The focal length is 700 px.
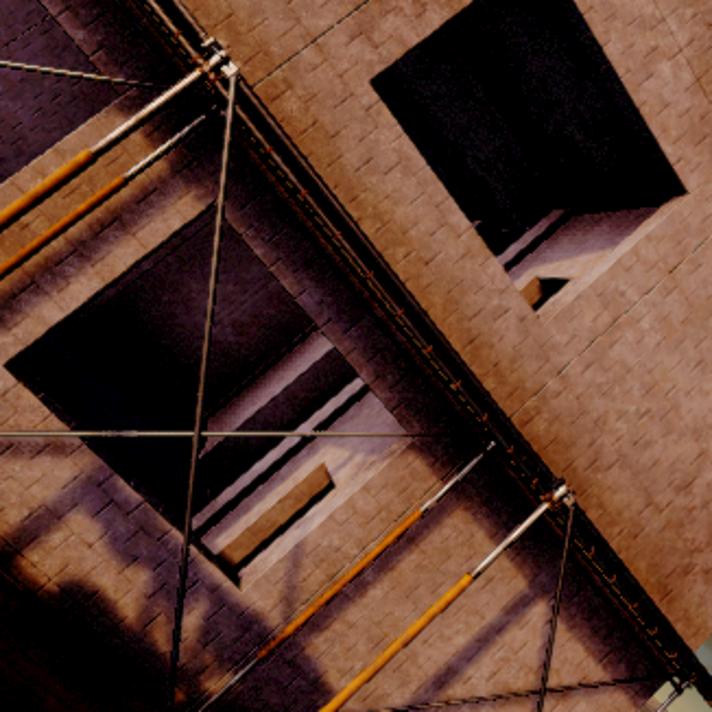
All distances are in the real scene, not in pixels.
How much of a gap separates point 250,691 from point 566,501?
3.82 meters

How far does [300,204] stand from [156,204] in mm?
1220

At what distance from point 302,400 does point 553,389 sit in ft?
27.0

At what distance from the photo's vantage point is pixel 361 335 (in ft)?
22.3

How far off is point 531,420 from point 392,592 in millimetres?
2308

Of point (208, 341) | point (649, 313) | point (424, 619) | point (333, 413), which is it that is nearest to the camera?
point (208, 341)

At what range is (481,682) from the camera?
7.55m

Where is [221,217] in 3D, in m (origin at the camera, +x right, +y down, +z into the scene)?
(-0.83, -0.89, 4.71)

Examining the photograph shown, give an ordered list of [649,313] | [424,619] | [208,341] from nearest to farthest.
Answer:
[208,341] < [424,619] < [649,313]

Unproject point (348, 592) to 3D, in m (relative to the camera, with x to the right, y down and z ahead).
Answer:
(-0.04, 2.41, 7.13)

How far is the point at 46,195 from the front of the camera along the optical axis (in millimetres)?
4567

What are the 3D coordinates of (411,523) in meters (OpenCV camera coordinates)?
(0.58, 1.66, 6.86)

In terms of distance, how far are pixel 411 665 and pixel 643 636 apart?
2.84m

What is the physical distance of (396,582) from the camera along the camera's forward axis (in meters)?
7.21

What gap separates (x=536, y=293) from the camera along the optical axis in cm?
995

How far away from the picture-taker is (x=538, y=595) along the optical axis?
7535mm

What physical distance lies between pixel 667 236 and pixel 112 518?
20.4 feet

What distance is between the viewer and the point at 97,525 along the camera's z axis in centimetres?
662

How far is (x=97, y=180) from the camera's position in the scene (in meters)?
6.24

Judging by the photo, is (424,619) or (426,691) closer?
(424,619)

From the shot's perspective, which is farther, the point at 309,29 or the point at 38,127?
the point at 38,127

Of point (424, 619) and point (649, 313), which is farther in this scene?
point (649, 313)

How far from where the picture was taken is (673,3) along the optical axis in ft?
22.6
